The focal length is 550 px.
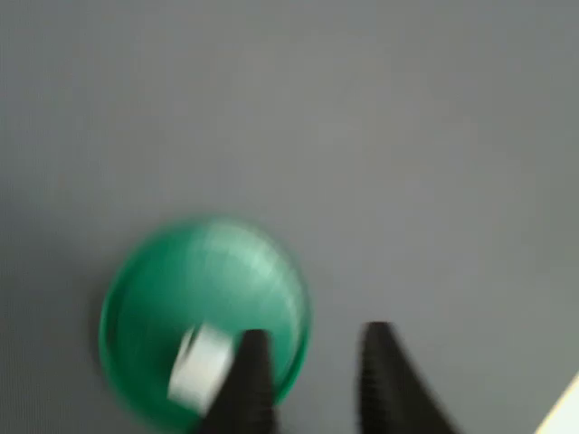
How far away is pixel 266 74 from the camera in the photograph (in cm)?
23.0

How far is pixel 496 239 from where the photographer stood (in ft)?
0.822

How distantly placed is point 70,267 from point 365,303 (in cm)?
12.5

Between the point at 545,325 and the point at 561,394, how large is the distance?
34 millimetres

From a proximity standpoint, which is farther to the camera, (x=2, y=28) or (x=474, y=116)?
(x=474, y=116)

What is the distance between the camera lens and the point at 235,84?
22.8cm

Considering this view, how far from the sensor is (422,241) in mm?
246

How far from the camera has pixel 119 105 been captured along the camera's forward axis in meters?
0.223

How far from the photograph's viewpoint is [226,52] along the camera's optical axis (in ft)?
0.743

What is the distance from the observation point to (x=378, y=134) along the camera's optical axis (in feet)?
0.783

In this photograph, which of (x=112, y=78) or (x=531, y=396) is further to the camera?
(x=531, y=396)

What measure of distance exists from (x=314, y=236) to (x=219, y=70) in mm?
80

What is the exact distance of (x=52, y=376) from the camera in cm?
22.6

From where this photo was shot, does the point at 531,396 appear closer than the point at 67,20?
No

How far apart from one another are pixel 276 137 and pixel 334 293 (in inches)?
2.85

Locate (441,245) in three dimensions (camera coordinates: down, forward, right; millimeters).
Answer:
(13, 247, 68)

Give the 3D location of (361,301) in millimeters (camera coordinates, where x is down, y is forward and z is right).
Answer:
(37, 244, 32)

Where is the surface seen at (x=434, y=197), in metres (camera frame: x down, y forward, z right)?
(-0.009, 0.245, 0.064)

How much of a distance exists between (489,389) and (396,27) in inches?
6.56

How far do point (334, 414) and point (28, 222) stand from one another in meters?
0.152

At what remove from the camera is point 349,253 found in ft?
0.792
